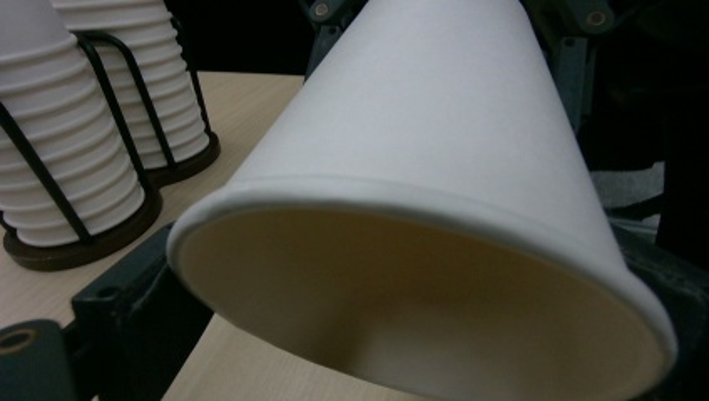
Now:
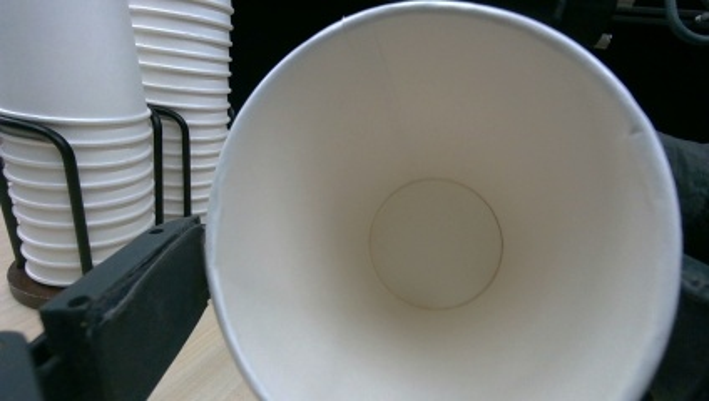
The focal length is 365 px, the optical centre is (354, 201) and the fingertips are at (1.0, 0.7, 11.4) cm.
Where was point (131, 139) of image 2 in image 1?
[63, 73]
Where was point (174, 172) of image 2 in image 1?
[134, 106]
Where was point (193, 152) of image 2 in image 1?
[146, 79]
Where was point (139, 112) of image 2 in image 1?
[60, 40]
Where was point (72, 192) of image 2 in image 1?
[22, 148]
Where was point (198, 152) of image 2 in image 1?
[152, 78]
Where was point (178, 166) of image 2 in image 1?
[135, 98]
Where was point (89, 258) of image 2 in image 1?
[73, 212]
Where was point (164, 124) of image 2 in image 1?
[101, 52]
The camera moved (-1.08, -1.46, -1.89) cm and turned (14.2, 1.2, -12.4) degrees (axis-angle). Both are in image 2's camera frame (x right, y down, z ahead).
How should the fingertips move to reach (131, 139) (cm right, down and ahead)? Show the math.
Match in image 1: (63, 73)
Lens distortion: small
With the camera's turn undone = (63, 73) rotated by (-14.2, -1.2, 12.4) degrees = (95, 111)
Parallax in x = 95 - 131 = -36 px
Pixels from centre = 95 - 354 = -259 px
Depth = (focal length * move right - pixels from centre * move ahead) / parallax = (365 * (-1.08) - (-259) * (-1.89)) / (-36) = (-394.2 - 489.51) / (-36) = -883.71 / (-36) = 24.5 cm
Right of the camera ≈ -15.1 cm
Down from the camera ≈ -4.2 cm
From the fingertips = (right, down, depth) - fingertips = (-15.1, -4.2, 24.5) - (1.0, 0.7, 11.4) = (-16.1, -4.9, 13.1) cm
Would closing now pinch that exact spot? no
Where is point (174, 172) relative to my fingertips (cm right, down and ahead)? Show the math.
Match in image 1: (134, 106)
Lens distortion: small
With the camera's turn undone = (134, 106) rotated by (-14.2, -1.2, 12.4) degrees = (149, 154)
Parallax in x = 149 - 174 = -25 px
Pixels from centre = 149 - 354 = -205 px
Depth = (focal length * move right - pixels from centre * move ahead) / parallax = (365 * (-1.08) - (-205) * (-1.89)) / (-25) = (-394.2 - 387.45) / (-25) = -781.65 / (-25) = 31.3 cm
Right of the camera = (x - centre x) * depth / focal length = (174 - 354) * 31.3 / 365 = -15.4 cm
Down from the camera = (y - centre y) * depth / focal length = (172 - 201) * 31.3 / 365 = -2.5 cm
From the fingertips = (right, down, depth) - fingertips = (-15.4, -2.5, 31.3) - (1.0, 0.7, 11.4) = (-16.4, -3.2, 19.9) cm
Would closing now pinch that exact spot? no
